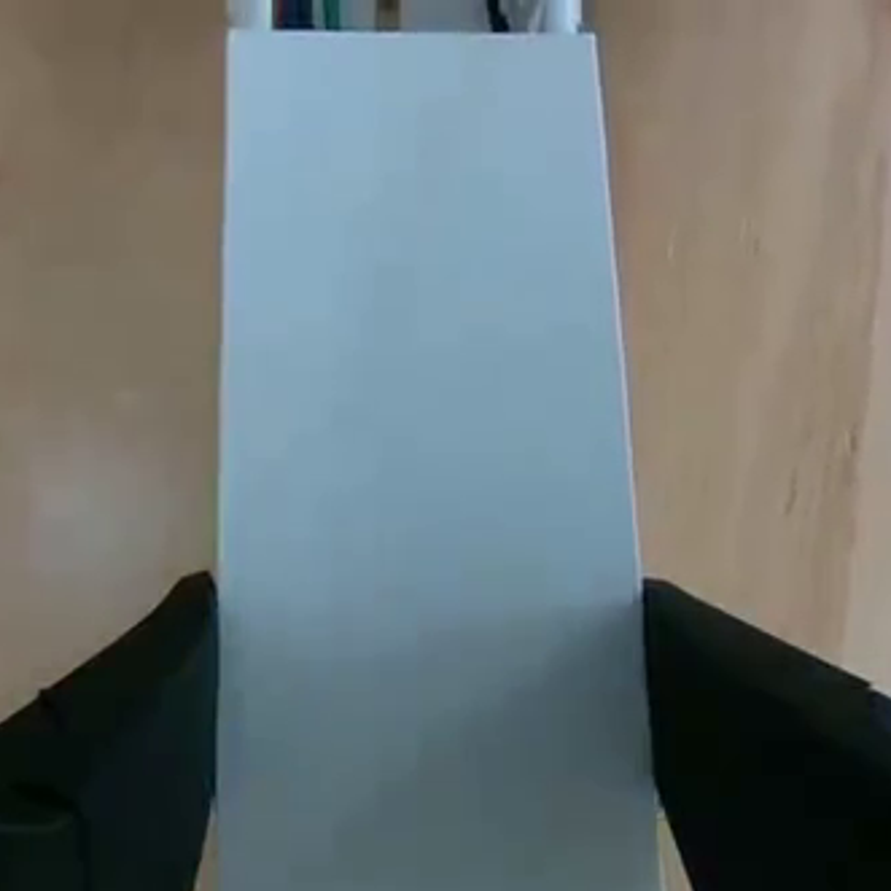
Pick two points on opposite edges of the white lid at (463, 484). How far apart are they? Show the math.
Real size ≈ 4.9 cm
Edge pixels: (222, 484), (631, 484)
Size in the image = 631 − 222 = 409 px
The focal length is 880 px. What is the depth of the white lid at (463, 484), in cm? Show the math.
Depth = focal length × real size / size in the image = 880 × 4.9 / 409 = 10.5 cm
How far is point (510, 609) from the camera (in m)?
0.10
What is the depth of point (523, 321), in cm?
11.1
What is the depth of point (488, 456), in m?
0.10
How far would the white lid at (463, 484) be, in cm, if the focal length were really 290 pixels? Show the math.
Depth = focal length × real size / size in the image = 290 × 4.9 / 409 = 3.5 cm
